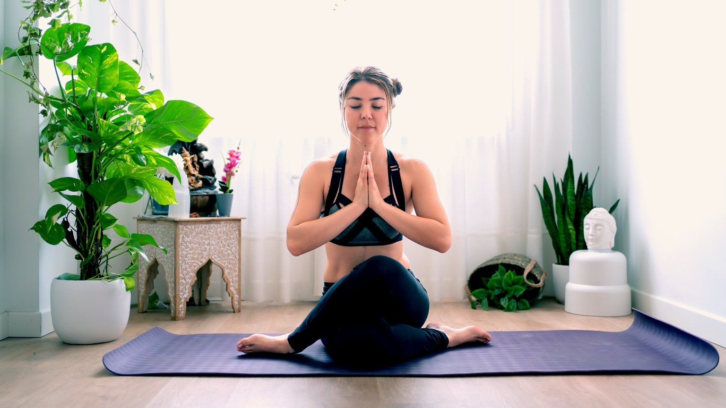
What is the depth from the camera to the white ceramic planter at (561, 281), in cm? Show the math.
Opposite edges: (560, 264), (560, 303)
Physical span parallel to the image plane ≈ 23.1 cm
Apparent span = 303 - 264 = 39 px
Focal length ≈ 550 px
Depth = focal length × physical span / apparent span = 550 × 23.1 / 39 = 325.8 cm
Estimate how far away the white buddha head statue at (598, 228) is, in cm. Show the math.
Opposite edges: (600, 207), (600, 249)
Physical span parallel to the image plane ≈ 22.9 cm
Apparent span = 249 - 207 = 42 px
Depth = focal length × physical span / apparent span = 550 × 22.9 / 42 = 299.9 cm
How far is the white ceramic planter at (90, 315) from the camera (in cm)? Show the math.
Opposite edges: (50, 311), (129, 311)
Physical span parallel to the image plane ≈ 32.9 cm
Apparent span = 129 - 50 = 79 px
Depth = focal length × physical span / apparent span = 550 × 32.9 / 79 = 229.1 cm
